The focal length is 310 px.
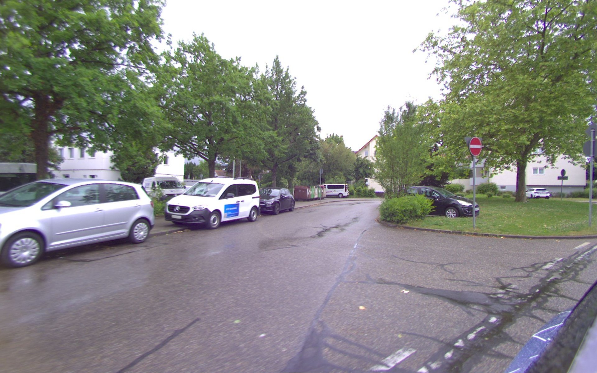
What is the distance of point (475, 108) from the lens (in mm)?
17367

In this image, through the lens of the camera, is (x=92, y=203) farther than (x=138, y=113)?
No

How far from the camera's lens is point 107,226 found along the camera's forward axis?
23.3 feet

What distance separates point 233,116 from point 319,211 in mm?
7130

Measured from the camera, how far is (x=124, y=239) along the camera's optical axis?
8.33m

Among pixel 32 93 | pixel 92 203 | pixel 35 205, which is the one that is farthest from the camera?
pixel 32 93

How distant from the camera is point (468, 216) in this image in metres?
13.0

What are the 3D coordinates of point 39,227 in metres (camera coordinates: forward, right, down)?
(5.79, -4.78, 0.81)

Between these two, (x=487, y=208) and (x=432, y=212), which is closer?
(x=432, y=212)

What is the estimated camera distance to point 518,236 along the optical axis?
912cm

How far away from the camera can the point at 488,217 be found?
41.1 feet

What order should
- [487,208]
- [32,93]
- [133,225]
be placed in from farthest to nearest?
[487,208], [32,93], [133,225]

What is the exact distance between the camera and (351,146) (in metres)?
61.3

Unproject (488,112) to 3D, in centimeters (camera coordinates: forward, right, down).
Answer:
(1807, 1139, -397)

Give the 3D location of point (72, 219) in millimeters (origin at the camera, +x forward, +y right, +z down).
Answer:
(6372, -4572, 727)

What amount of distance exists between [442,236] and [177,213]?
8334mm

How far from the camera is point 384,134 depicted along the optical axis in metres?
13.3

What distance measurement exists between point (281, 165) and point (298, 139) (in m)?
5.18

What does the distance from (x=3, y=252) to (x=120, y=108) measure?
256 inches

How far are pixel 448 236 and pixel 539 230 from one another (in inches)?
126

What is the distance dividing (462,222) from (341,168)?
142 feet

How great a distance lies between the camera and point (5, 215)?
544cm

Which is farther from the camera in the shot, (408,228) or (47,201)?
(408,228)
